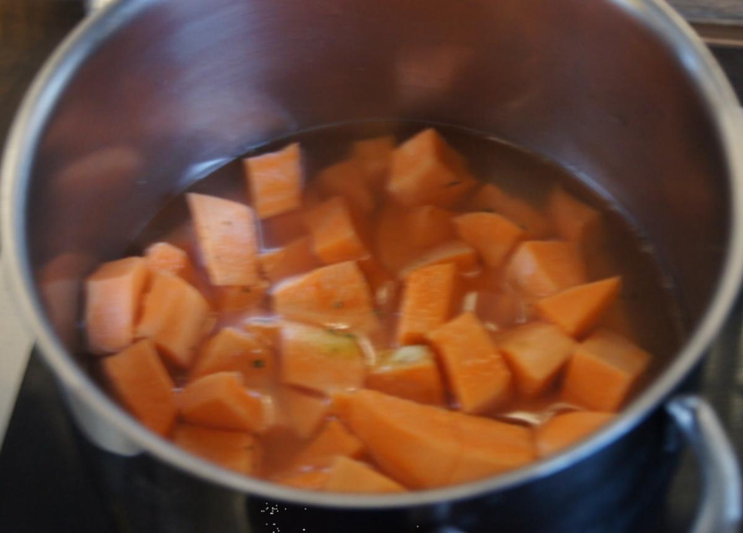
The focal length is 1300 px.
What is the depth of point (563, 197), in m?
0.476
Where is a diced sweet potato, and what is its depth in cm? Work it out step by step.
Location: (434, 440)
Endpoints: (346, 421), (530, 461)
Size in pixels = √((530 − 346)² + (461 − 421)²) = 188 px
True size ≈ 5.5 cm
Distance = focal length × true size / size in pixels = 1300 × 5.5 / 188 = 38.0 cm
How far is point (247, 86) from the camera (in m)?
0.483
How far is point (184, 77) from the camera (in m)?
0.466
